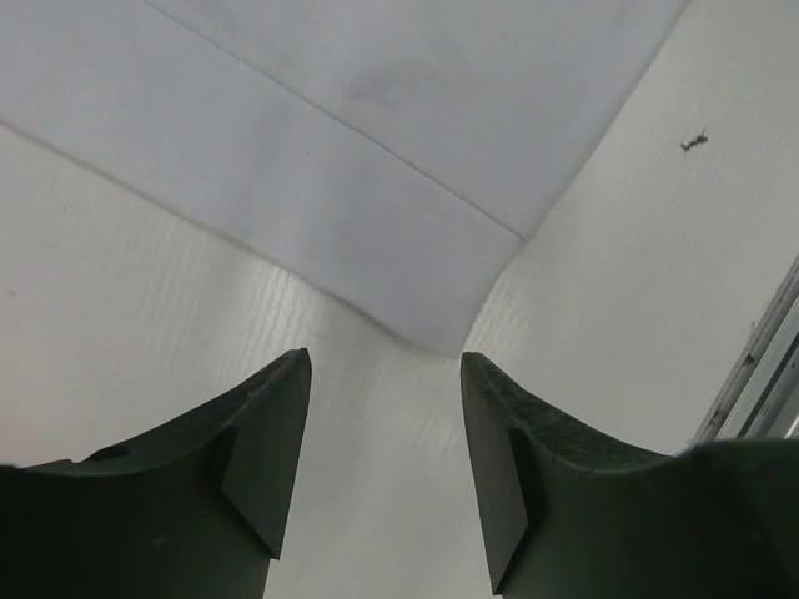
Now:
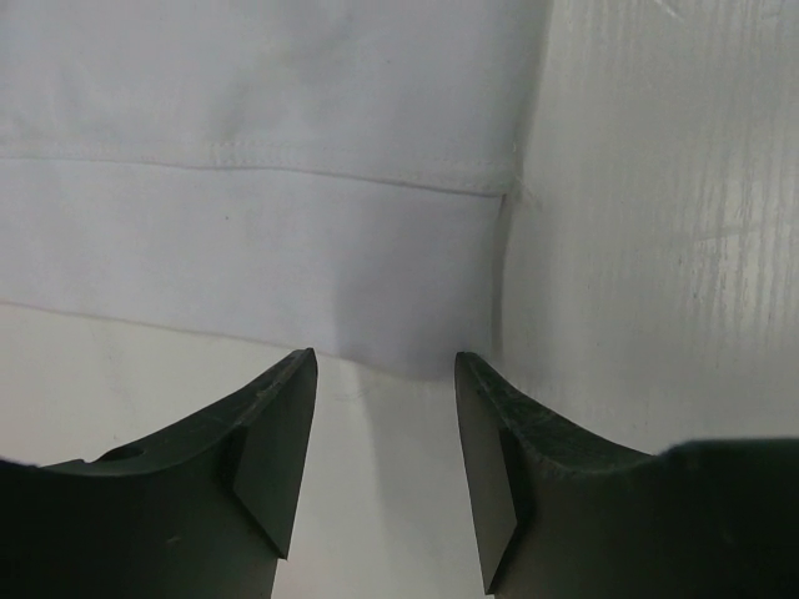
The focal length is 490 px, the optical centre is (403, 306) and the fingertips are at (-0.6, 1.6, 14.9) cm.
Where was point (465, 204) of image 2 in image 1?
[501, 233]
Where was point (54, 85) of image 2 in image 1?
out of view
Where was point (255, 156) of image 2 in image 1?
[364, 124]
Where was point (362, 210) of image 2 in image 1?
[429, 205]
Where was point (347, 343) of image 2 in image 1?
[357, 293]
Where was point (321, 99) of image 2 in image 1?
[440, 115]
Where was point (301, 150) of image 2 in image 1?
[404, 140]
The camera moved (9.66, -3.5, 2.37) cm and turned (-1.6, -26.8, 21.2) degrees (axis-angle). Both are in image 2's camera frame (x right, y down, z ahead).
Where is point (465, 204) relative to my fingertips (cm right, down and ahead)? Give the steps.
Match in image 1: (501, 233)
Lens distortion: small
With the camera's turn undone = (501, 233) rotated by (1.6, 26.8, -21.2) degrees = (733, 114)
Parallax in x = 733 − 465 = 268 px
Pixels from centre = 733 − 403 = 330 px
Depth = (focal length × move right − pixels from centre × move ahead) ÷ parallax = (490 × 9.66 − 330 × 2.37) ÷ 268 = (4733.4 − 782.1) ÷ 268 = 3951.3 ÷ 268 = 14.7 cm
Right of the camera = (x − centre x) × depth ÷ focal length = (465 − 403) × 14.7 ÷ 490 = 1.9 cm
Down from the camera = (y − centre y) × depth ÷ focal length = (204 − 306) × 14.7 ÷ 490 = -3.1 cm
From the fingertips = (right, down, depth) − fingertips = (1.9, -3.1, 14.7) − (-0.6, 1.6, 14.9) = (2.5, -4.7, -0.2) cm
Between the fingers? no
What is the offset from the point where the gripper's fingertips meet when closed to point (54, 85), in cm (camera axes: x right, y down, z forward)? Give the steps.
Match in image 1: out of view, so can't triangulate
Depth ≈ 18.3 cm
Right of the camera ≈ -13.2 cm
Down from the camera ≈ -8.4 cm
From the fingertips = (right, down, depth) − fingertips = (-13.2, -8.4, 18.3) − (-0.6, 1.6, 14.9) = (-12.6, -10.0, 3.4) cm
Between the fingers? no
